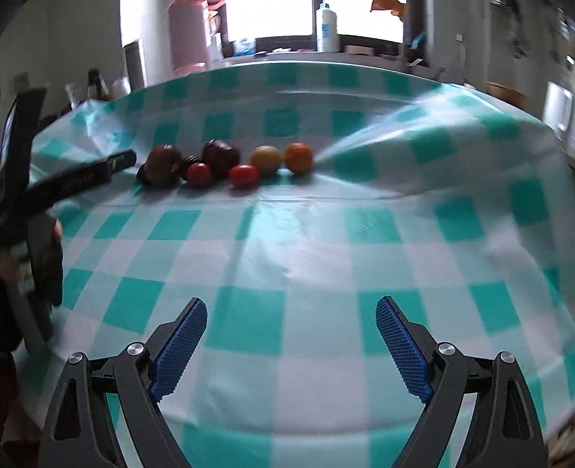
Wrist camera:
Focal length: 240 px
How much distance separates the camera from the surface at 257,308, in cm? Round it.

I'd estimate 17 cm.

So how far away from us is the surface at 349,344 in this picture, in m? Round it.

About 0.15 m from the camera.

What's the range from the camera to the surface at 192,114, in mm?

The surface at 192,114 sits about 382 mm away.

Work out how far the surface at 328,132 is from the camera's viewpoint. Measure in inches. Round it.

Around 14 in.

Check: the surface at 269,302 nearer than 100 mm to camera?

No.

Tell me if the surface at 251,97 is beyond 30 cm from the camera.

Yes.

